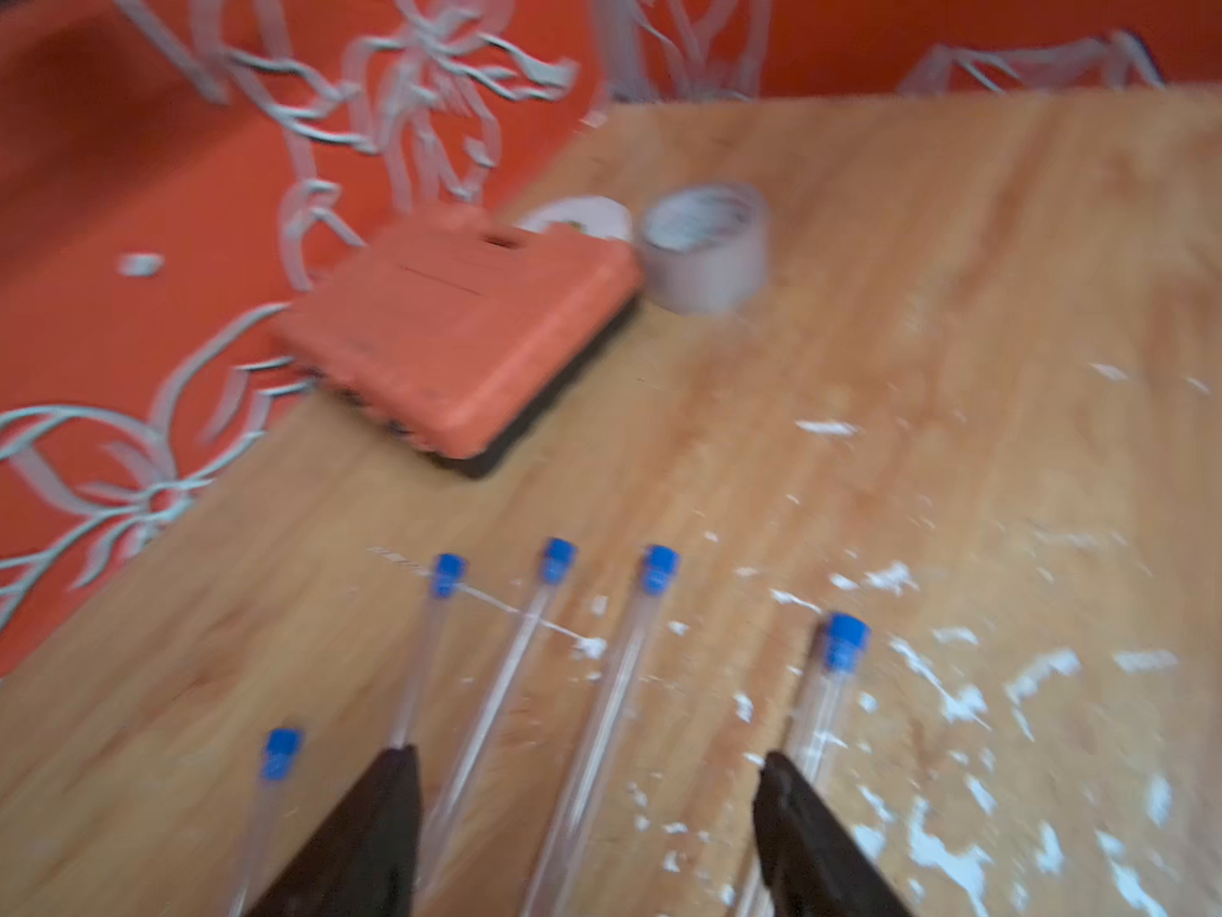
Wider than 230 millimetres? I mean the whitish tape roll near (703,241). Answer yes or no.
No
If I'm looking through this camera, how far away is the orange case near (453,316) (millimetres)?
Roughly 388 millimetres.
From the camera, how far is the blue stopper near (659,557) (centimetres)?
Approximately 28.3 centimetres.
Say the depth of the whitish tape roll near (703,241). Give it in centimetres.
39.0 centimetres.
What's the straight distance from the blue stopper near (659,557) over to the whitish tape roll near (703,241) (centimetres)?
Just about 22.6 centimetres.
